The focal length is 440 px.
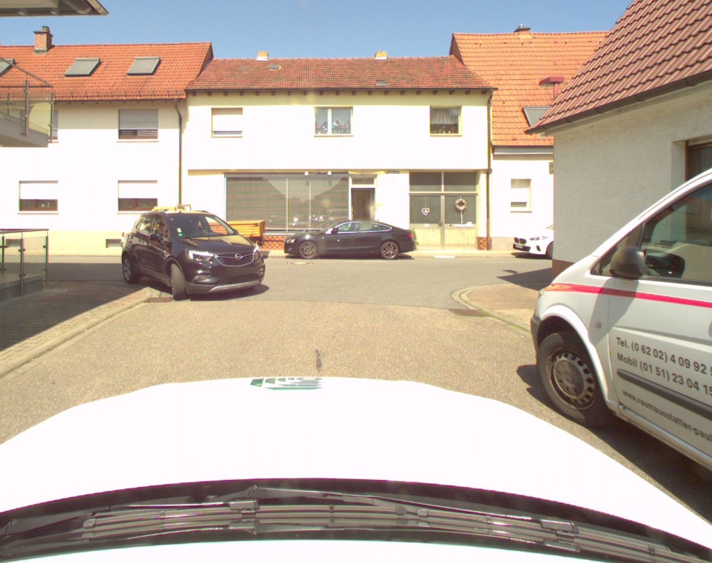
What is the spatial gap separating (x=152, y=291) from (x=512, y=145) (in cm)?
1509

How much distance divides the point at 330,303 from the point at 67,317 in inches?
162

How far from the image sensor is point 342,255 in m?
16.9

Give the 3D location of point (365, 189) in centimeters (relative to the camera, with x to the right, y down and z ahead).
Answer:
(33, -389, 1876)

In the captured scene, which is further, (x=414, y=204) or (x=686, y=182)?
(x=414, y=204)

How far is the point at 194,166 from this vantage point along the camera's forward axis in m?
16.9

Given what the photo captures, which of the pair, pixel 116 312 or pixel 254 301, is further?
pixel 254 301

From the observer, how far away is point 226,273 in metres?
7.70

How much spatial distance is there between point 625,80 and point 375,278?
599 centimetres

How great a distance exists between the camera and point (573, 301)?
3.61 m

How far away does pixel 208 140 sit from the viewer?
55.2ft

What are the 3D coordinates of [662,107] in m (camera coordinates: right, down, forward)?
(4.13, -2.40, 6.56)

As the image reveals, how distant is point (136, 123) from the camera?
54.2 ft

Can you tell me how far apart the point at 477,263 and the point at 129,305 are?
1059 cm

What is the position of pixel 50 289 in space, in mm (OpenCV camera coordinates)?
(-6292, 216, 8293)

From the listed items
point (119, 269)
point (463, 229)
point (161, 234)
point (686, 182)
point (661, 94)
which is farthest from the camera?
point (463, 229)

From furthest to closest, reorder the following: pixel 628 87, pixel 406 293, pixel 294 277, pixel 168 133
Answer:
pixel 168 133, pixel 294 277, pixel 406 293, pixel 628 87

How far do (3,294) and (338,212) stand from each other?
16.6 metres

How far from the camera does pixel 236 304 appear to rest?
751cm

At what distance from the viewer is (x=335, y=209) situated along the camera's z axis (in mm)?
22105

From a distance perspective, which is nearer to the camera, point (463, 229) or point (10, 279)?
point (10, 279)

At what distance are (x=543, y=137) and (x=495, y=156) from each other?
902cm

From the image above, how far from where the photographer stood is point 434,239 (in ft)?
62.7
